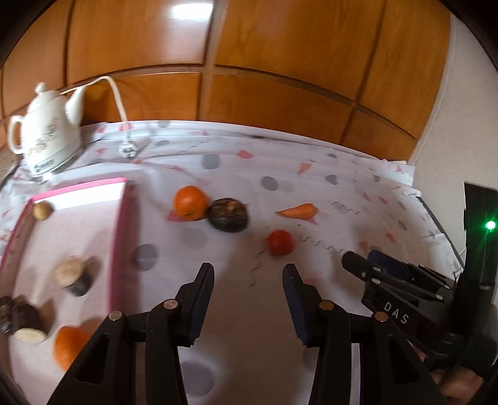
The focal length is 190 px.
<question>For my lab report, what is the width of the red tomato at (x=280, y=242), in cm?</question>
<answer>3 cm.</answer>
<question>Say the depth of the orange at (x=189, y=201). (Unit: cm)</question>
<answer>19 cm.</answer>
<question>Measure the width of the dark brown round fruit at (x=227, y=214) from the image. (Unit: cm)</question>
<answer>5 cm.</answer>
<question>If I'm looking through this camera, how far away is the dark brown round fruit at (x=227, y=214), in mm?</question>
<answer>204 mm.</answer>
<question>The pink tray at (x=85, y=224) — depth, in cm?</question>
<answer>17 cm.</answer>
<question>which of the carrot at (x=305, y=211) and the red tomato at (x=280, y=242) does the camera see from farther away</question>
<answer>The carrot.</answer>
